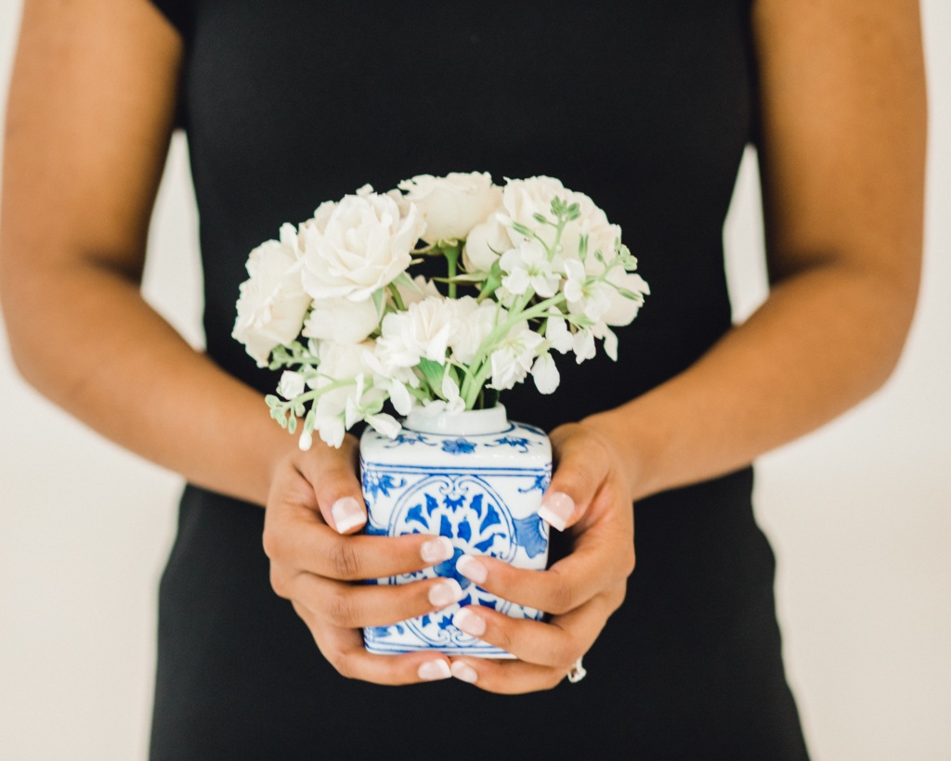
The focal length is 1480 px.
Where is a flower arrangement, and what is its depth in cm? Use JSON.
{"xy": [421, 326], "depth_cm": 64.3}
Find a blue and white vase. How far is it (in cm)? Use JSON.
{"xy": [462, 508], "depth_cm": 67.3}
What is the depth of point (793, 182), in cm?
86.0
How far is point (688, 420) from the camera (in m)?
0.756
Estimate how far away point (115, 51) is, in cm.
83.0
